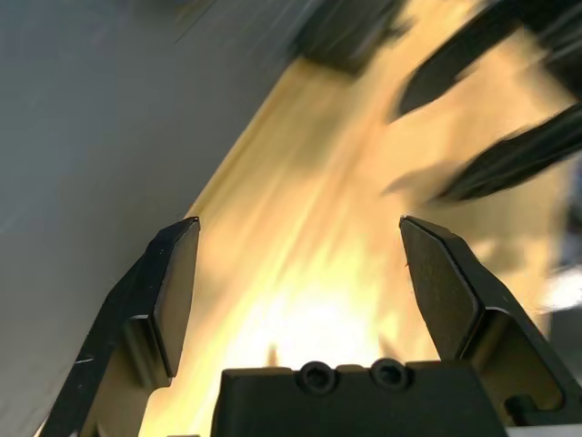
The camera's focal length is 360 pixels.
Q1. How far from the camera would you say the spot at (544, 17) is? Reply in plain English.
A1. 181 mm or so.

Q2. Say which is nearer to the lens: the spot at (336, 360) or the spot at (69, 395). Reply in plain English.
A2. the spot at (69, 395)

Q3. I need to know which of the spot at (467, 66) and the spot at (340, 401) is farther from the camera. Reply in plain English.
A3. The spot at (467, 66) sits farther back.

Q4. How far from the camera would you say the spot at (87, 406) is? Reply in plain English.
A4. Maybe 62 mm.

Q5. Estimate the distance between the camera and the spot at (114, 342). Reply in plain English.
A5. Its depth is about 73 mm.

